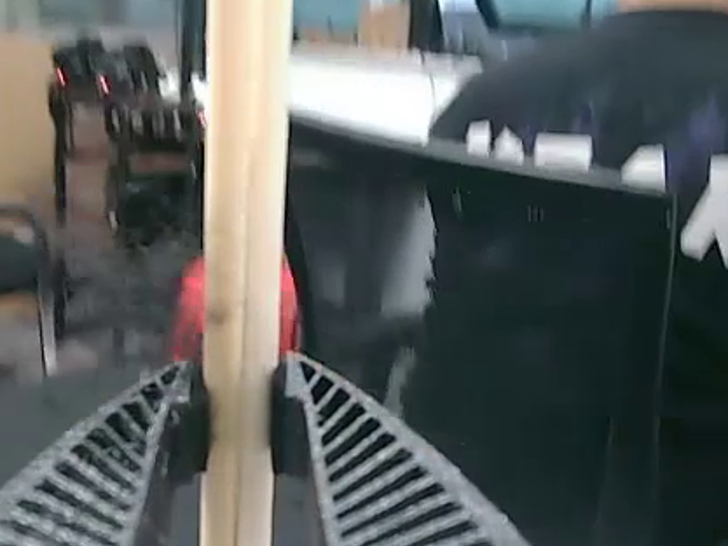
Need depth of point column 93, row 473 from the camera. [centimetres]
9.5
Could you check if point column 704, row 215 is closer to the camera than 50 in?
yep
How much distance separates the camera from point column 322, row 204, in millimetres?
685
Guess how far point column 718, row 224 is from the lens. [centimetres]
54.0
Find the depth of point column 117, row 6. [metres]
2.611
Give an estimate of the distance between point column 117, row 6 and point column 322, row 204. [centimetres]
225.5
